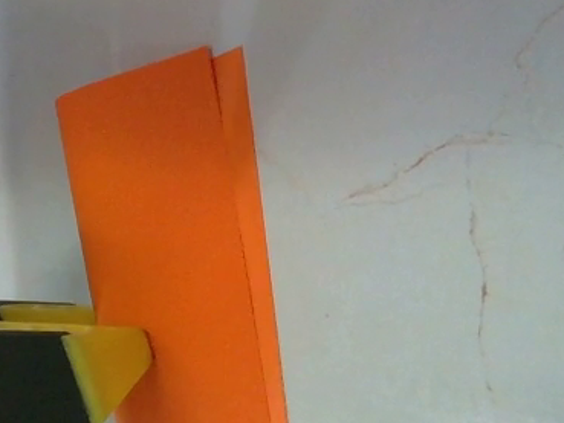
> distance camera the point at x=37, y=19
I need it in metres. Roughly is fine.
about 0.31 meters
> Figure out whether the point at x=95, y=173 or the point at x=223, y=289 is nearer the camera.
the point at x=223, y=289
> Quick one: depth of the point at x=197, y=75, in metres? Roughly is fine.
about 0.21 meters
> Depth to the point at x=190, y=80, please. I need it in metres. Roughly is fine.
about 0.22 meters
